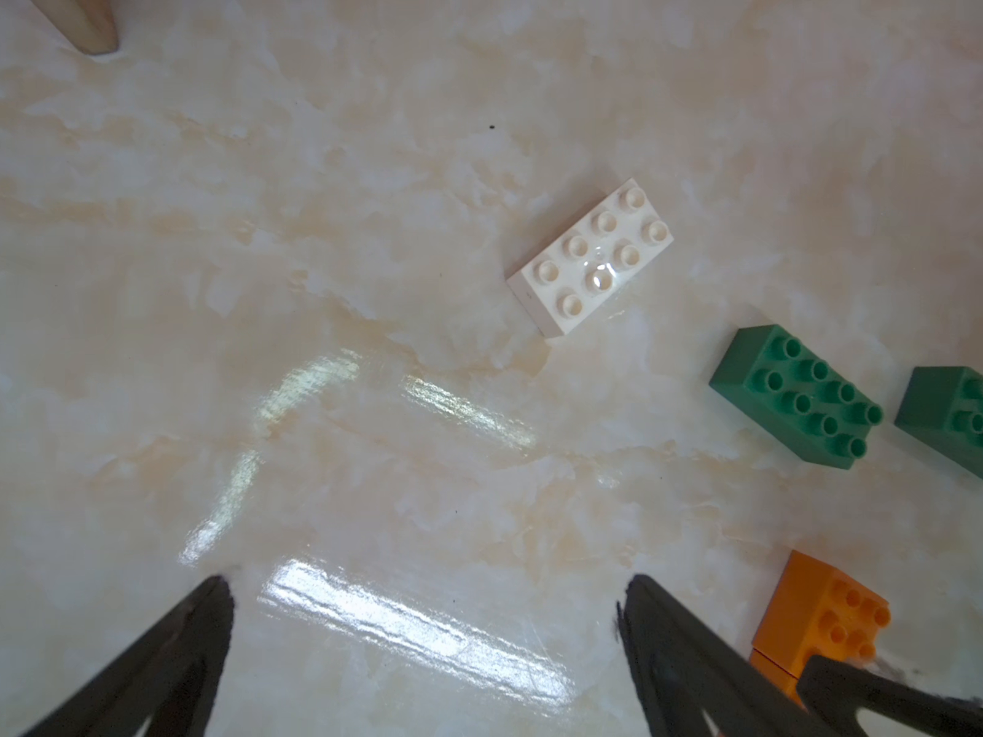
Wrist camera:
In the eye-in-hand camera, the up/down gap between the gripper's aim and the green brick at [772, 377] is 1 millimeter up.
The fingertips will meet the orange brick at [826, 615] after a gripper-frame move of 173 millimeters right, 88 millimeters down and 52 millimeters forward.
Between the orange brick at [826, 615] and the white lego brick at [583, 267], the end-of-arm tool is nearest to the white lego brick.
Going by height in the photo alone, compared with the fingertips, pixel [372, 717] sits lower.
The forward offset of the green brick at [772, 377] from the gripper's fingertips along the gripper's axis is 95 millimeters.
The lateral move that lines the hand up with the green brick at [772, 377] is 148 millimeters right.
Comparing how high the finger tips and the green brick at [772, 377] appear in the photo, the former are lower.
